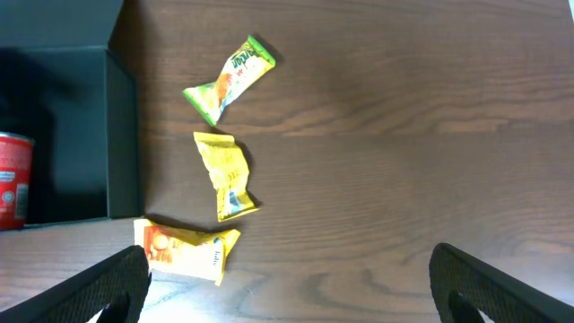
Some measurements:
If the gripper must move toward the yellow-orange snack packet seen at (188, 252), should it shift left or right in the camera image?
left
To slide the yellow-orange snack packet seen at (188, 252) away from the centre of the photo, which side of it should I push, right or left?
right
